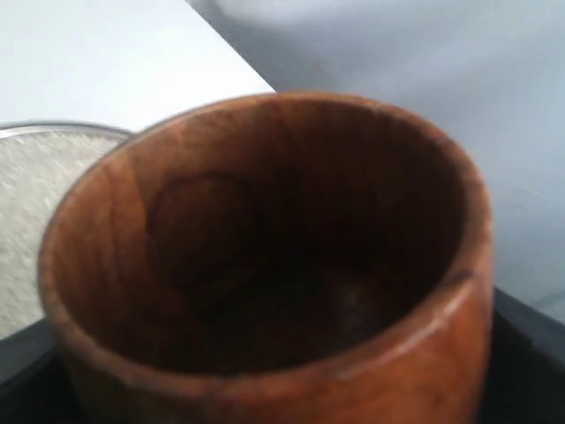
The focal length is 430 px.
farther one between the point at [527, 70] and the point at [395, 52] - The point at [395, 52].
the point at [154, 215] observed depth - 0.103 m.
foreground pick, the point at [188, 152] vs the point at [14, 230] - The point at [188, 152].
